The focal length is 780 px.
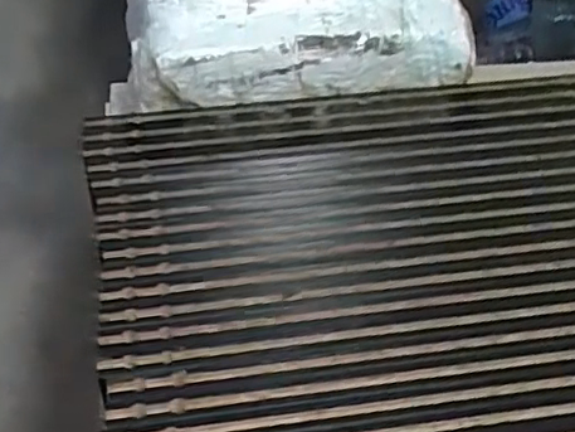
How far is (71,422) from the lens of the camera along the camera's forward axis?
1.455 m

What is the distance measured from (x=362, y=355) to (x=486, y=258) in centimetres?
10.8

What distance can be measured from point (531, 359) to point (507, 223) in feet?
0.339

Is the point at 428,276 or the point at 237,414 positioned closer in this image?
the point at 237,414

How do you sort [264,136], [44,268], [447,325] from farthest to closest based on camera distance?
[44,268]
[264,136]
[447,325]

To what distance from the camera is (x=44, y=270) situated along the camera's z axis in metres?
1.632

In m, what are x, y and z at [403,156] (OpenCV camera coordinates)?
(0.078, -0.040, 0.536)

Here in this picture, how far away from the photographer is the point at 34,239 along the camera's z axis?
5.486 feet

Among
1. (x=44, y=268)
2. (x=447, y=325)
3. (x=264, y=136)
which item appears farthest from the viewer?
(x=44, y=268)

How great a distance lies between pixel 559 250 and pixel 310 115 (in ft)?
0.629

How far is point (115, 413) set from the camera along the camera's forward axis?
38.6 cm

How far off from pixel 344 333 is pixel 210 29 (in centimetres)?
24.1

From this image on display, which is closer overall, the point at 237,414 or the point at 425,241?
the point at 237,414

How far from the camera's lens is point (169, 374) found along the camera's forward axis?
1.317ft

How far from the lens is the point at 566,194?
518mm

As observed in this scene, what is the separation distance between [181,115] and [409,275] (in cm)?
20.6

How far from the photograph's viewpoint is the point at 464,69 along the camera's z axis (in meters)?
0.587

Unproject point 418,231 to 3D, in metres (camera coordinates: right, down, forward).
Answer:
(0.081, 0.010, 0.488)

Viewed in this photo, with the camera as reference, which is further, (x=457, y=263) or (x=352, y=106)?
(x=352, y=106)

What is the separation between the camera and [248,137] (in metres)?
0.548

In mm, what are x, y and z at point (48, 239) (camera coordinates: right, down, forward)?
(-520, 52, 1658)

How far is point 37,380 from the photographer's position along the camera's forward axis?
4.925 ft

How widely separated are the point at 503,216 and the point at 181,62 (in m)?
0.237
